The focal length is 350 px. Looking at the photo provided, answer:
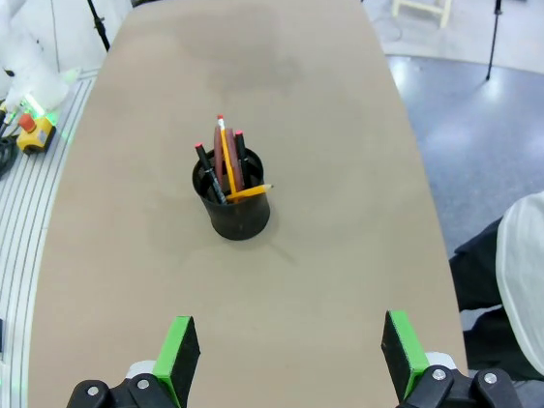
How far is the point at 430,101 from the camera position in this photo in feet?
6.111

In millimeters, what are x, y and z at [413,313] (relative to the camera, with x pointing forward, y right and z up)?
(398, 176, -136)

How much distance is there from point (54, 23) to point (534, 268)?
194.5cm

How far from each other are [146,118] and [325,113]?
0.313m

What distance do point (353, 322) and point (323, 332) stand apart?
39mm

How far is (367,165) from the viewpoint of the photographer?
50.9 cm

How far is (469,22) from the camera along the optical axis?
2312 millimetres

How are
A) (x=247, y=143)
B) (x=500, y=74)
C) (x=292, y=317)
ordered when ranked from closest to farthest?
(x=292, y=317) → (x=247, y=143) → (x=500, y=74)

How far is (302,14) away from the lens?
724 millimetres

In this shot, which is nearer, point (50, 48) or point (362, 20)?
point (362, 20)

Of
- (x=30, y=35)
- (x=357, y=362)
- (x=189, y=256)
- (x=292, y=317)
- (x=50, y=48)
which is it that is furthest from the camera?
(x=50, y=48)

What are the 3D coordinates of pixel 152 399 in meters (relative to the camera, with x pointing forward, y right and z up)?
(0.086, -0.035, -0.056)

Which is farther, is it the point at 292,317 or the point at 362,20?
the point at 362,20

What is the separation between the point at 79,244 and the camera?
477 millimetres

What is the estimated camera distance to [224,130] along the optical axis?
39.7cm

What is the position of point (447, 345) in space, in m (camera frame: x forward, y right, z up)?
(0.372, 0.217, -0.174)

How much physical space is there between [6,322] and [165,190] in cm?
47.2

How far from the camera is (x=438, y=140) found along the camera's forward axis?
1715mm

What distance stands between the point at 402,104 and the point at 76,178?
22.60 inches

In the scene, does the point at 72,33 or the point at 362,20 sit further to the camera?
the point at 72,33

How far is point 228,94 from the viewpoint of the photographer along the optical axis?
60.2cm

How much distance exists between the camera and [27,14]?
113.2 centimetres

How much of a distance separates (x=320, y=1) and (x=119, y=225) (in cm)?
68.4
